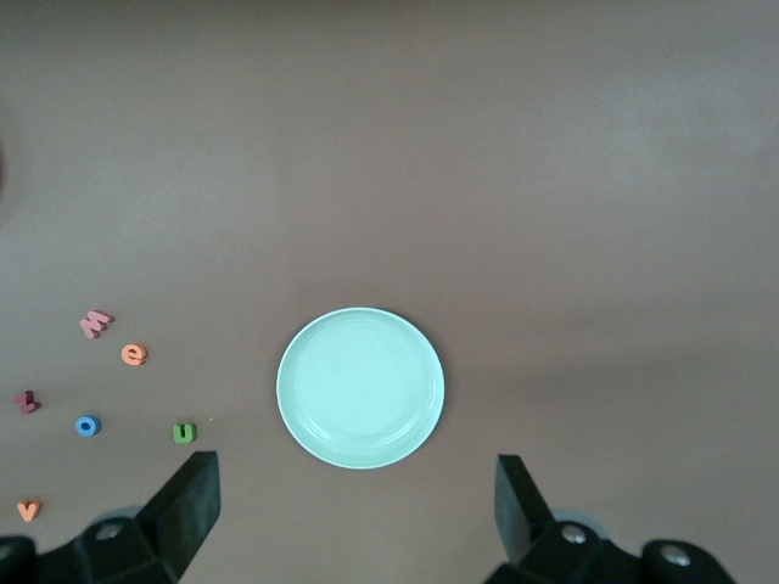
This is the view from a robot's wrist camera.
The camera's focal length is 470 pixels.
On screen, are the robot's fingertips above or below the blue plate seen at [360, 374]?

Below

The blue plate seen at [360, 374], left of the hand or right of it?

Left

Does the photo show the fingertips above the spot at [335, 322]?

No

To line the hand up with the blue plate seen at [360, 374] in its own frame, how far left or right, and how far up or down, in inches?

0.9 inches to the left; 3.3 inches down

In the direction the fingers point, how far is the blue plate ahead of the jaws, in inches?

15.8 inches

